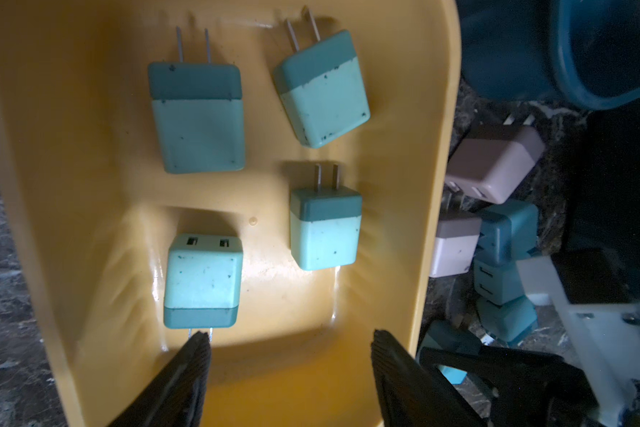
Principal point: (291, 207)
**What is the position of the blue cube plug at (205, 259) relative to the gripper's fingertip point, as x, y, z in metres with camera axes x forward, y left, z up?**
(0.036, 0.045, 0.023)

